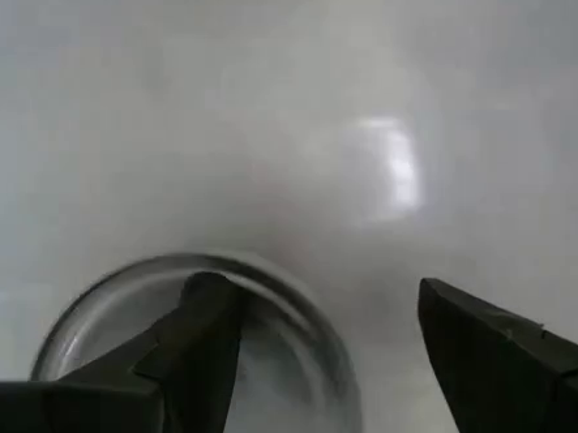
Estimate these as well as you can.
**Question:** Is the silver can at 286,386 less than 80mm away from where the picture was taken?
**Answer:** no

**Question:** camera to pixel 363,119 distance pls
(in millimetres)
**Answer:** 144mm

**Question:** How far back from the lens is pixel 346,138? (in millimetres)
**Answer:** 144mm

